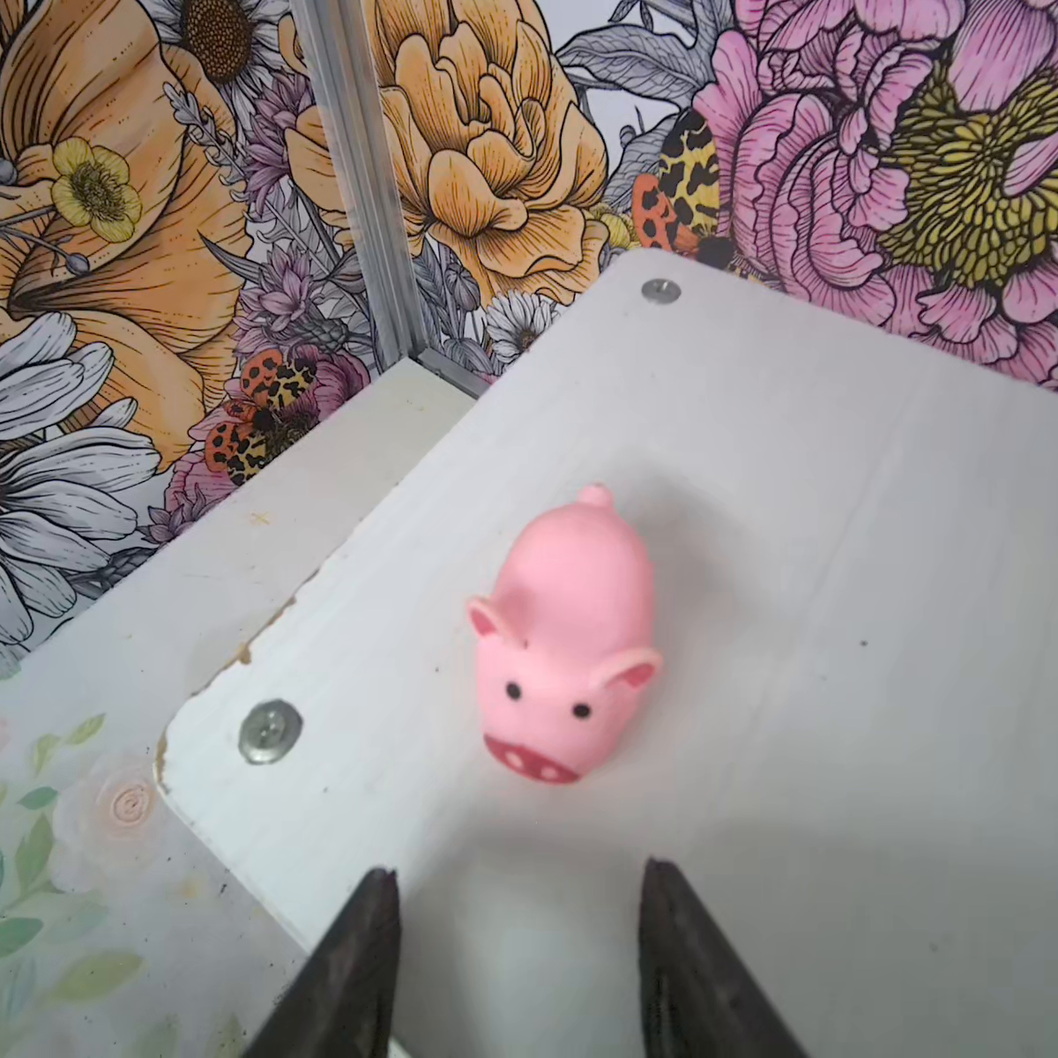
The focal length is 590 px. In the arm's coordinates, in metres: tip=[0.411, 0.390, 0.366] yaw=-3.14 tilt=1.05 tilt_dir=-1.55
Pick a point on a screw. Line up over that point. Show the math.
Screw: pixel (268, 736)
Going straight down, the gripper lands at: (514, 903)
Offset right in the image ≈ -0.049 m
Offset up in the image ≈ 0.028 m
Image right, in the arm's axes = (cos(yaw), sin(yaw)) = (cos(-3.14), sin(-3.14)) = (-1.000, -0.002)
Image up, in the arm's axes = (-sin(yaw), cos(yaw)) = (0.002, -1.000)
Move = offset right * image right + offset up * image up = -0.049 * (-1.000, -0.002) + 0.028 * (0.002, -1.000) = (0.049, -0.028) m
Target = tip + move = (0.411, 0.390) + (0.049, -0.028) = (0.460, 0.362) m
Distance to move = sqrt(0.049^2 + (-0.028)^2) = 0.056 m
Lined up before moving (within 0.02 m)? 0.056 >= 0.02, so no
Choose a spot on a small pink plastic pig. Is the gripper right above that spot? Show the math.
Small pink plastic pig: pixel (568, 659)
Going straight down, the gripper lands at: (514, 903)
Offset right in the image ≈ 0.009 m
Offset up in the image ≈ 0.030 m
Image right, in the arm's axes = (cos(yaw), sin(yaw)) = (cos(-3.14), sin(-3.14)) = (-1.000, -0.002)
Image up, in the arm's axes = (-sin(yaw), cos(yaw)) = (0.002, -1.000)
Move = offset right * image right + offset up * image up = 0.009 * (-1.000, -0.002) + 0.030 * (0.002, -1.000) = (-0.009, -0.030) m
Target = tip + move = (0.411, 0.390) + (-0.009, -0.030) = (0.402, 0.360) m
Distance to move = sqrt((-0.009)^2 + (-0.030)^2) = 0.031 m
Lined up (within 0.02 m)? 0.031 >= 0.02, so no
